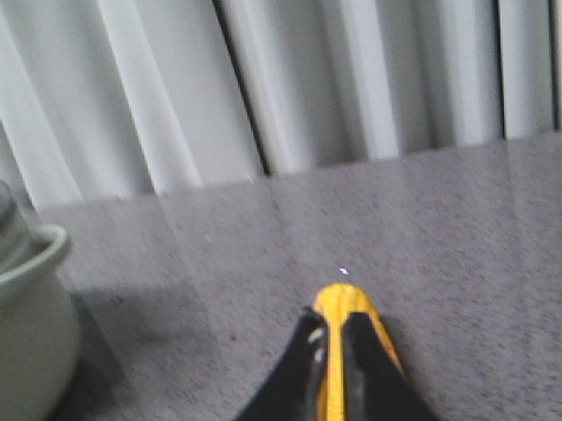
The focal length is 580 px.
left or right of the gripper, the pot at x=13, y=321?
Left
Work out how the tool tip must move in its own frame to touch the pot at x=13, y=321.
0.182 metres left, 0.115 metres down and 0.194 metres forward
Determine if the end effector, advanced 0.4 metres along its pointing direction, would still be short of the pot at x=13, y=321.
No
